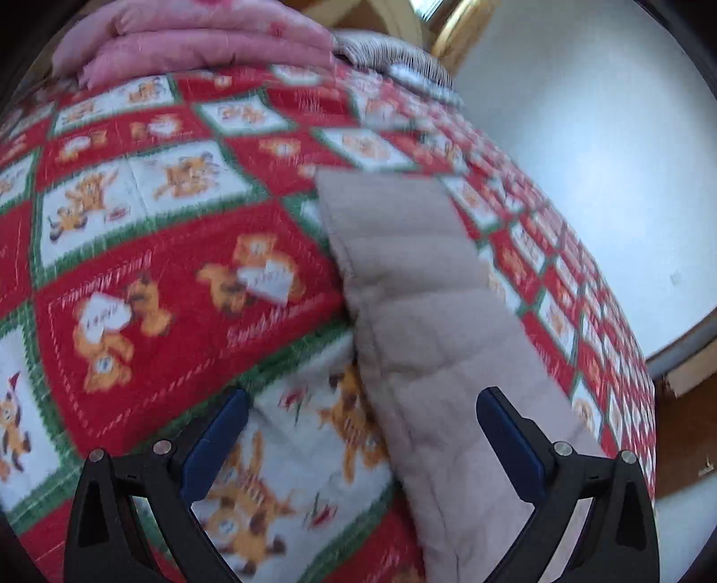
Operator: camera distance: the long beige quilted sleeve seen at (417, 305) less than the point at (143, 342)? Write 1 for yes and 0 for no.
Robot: 0
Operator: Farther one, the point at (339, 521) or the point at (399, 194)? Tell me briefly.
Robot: The point at (399, 194), I'd say.
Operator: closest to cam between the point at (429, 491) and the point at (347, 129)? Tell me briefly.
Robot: Looks like the point at (429, 491).
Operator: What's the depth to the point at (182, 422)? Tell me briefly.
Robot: Looks like 0.074 meters.
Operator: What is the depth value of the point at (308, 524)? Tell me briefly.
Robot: Somewhere near 0.076 meters.
